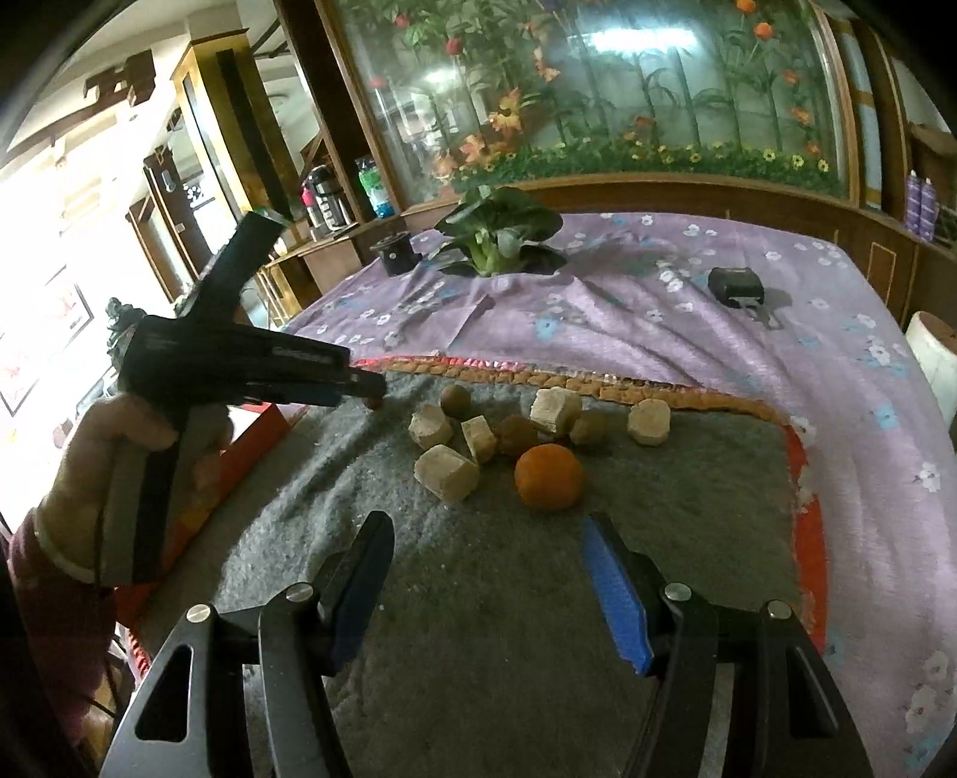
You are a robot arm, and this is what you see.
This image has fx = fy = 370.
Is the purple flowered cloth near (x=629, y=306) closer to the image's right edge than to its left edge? yes
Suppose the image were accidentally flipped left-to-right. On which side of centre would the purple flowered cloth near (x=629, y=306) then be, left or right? left
